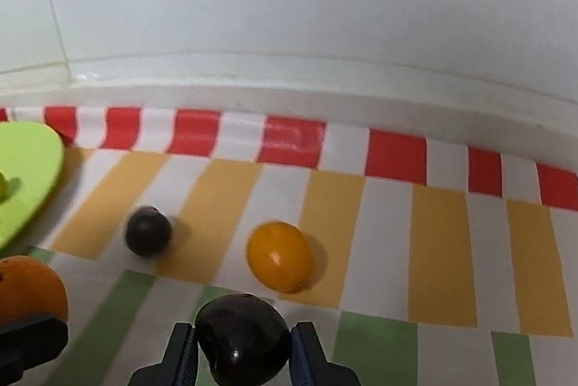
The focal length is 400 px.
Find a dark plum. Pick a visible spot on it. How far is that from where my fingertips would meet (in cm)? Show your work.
Where the fingertips would meet: at (245, 337), depth ≈ 12.9 cm
Dark plum: at (244, 342), depth ≈ 10.8 cm
Forward = object depth − fingertip depth = 10.8 − 12.9 = -2.1 cm
Right of the fingertips ≈ -0.1 cm
Down from the fingertips ≈ -0.5 cm
Total distance = √(forward² + right² + down²) = √((-2.1)² + (-0.1)² + (-0.5)²) = 2.2 cm
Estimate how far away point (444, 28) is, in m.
0.216
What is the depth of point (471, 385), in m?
0.145
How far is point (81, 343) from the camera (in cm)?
17.8
